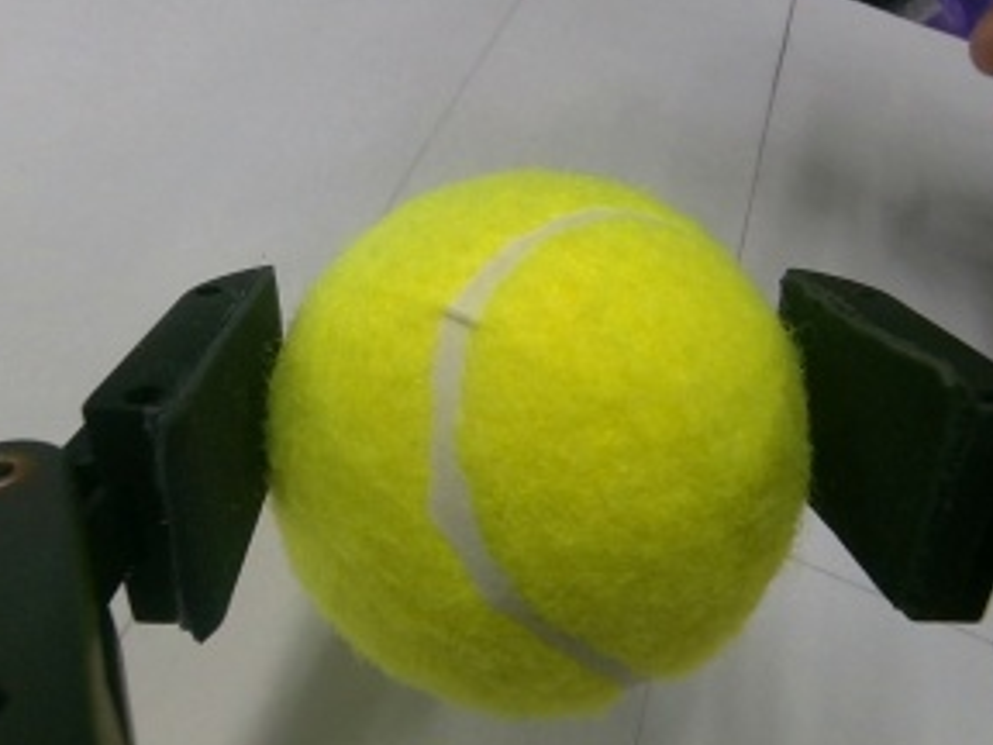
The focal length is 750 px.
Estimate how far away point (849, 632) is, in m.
0.157
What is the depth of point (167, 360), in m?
0.082
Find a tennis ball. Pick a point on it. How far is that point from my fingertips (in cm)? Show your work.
Where the fingertips would meet: at (511, 353), depth ≈ 10.8 cm
Tennis ball: at (536, 429), depth ≈ 7.4 cm
Ahead = object depth − fingertip depth = 7.4 − 10.8 = -3.4 cm
Right of the fingertips ≈ 0.1 cm
Down from the fingertips ≈ 0.9 cm
Total distance = √(ahead² + right² + down²) = √((-3.4)² + 0.1² + 0.9²) = 3.5 cm
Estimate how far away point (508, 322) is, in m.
0.073
